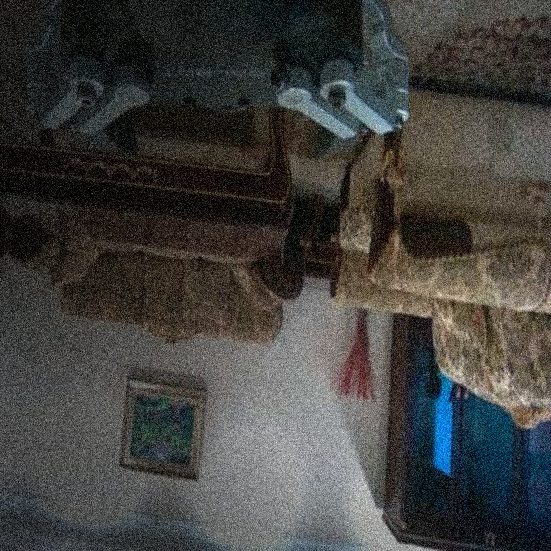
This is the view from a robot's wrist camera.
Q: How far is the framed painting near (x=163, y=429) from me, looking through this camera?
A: Around 12.1 feet.
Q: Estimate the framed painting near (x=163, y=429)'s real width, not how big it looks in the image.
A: 2.6 feet wide.
